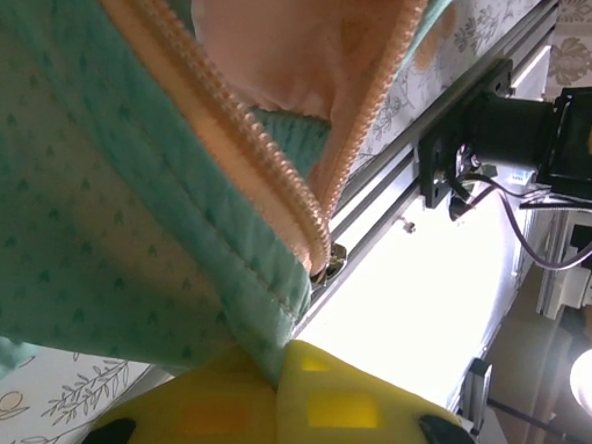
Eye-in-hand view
the surface at (482, 304) depth:
72 centimetres
the surface at (411, 339) depth:
48 centimetres
the surface at (493, 298) depth:
79 centimetres
the surface at (201, 150) depth:
6 centimetres
the surface at (17, 423) depth:
15 centimetres
the surface at (547, 29) depth:
59 centimetres
distance from the surface at (493, 298) to the surface at (482, 304):
8 centimetres
viewer distance to the surface at (309, 349):
9 centimetres
